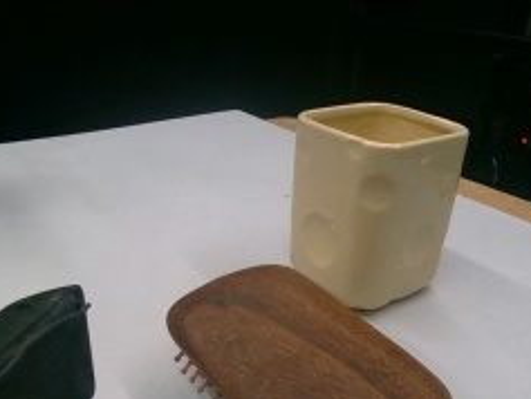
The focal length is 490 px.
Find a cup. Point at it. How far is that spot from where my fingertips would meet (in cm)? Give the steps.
Where the fingertips would meet: pixel (324, 297), depth: about 11.2 cm
Cup: pixel (379, 151), depth: about 24.8 cm
Forward = object depth - fingertip depth = 24.8 - 11.2 = 13.6 cm
Right of the fingertips: about 3.9 cm
Down from the fingertips: about -6.6 cm
Straight-line distance = sqrt(forward^2 + right^2 + down^2) = sqrt(13.6^2 + 3.9^2 + (-6.6)^2) = 15.6 cm
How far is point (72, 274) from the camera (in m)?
0.33
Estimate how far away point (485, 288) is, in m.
0.34
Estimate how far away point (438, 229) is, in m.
0.30
